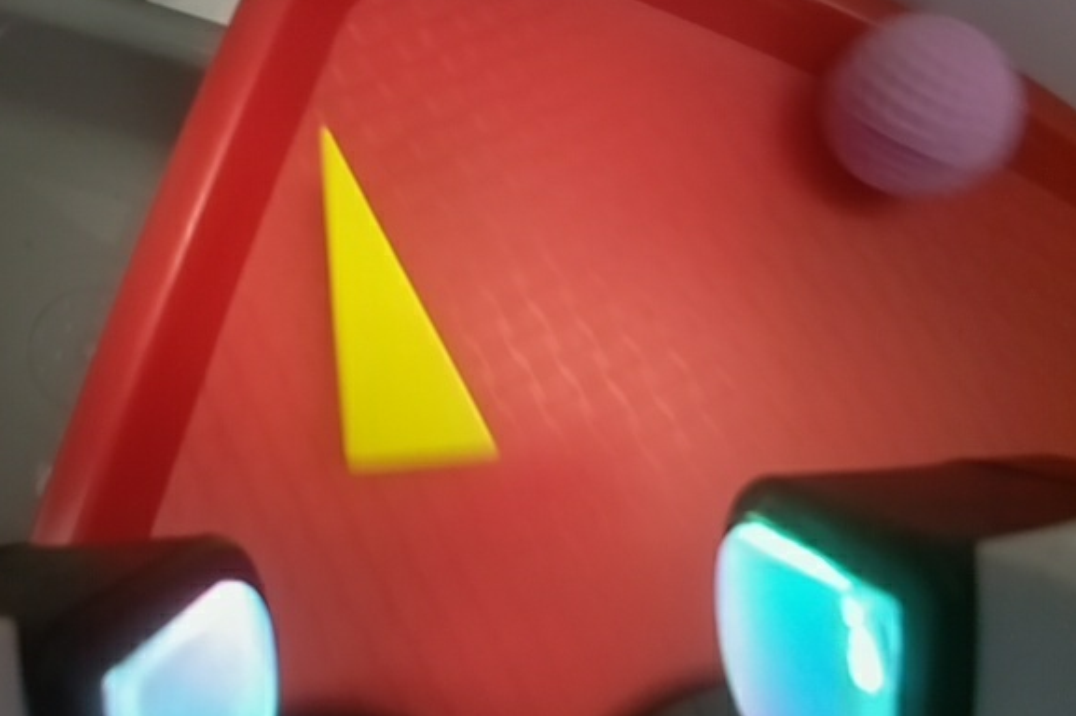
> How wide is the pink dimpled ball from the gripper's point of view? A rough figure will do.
approximately 4 cm
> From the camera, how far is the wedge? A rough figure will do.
approximately 11 cm
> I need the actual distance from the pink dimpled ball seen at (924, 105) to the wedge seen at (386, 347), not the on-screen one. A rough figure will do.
approximately 12 cm
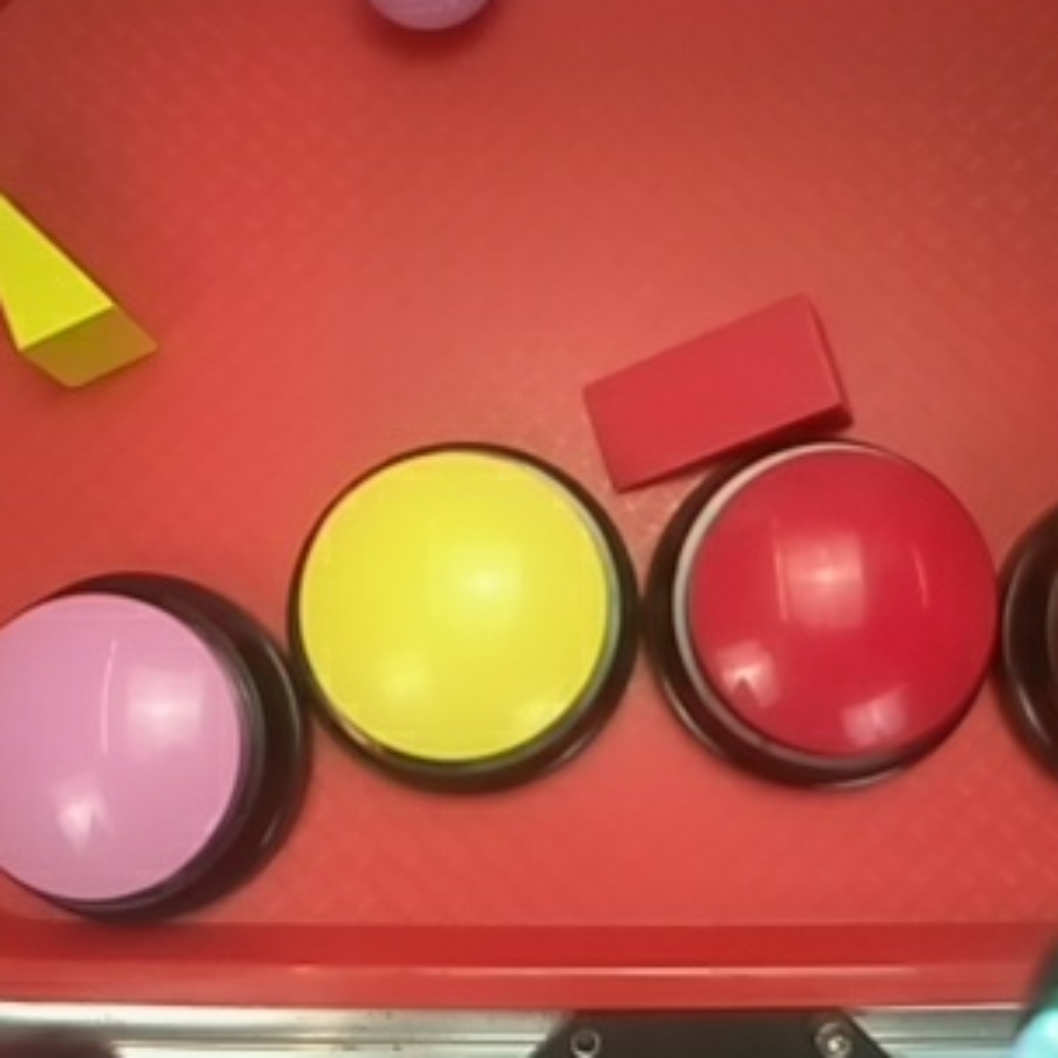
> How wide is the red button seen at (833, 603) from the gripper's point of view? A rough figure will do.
approximately 8 cm
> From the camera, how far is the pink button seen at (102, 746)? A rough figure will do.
approximately 25 cm
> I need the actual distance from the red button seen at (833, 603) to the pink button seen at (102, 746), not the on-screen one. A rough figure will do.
approximately 17 cm
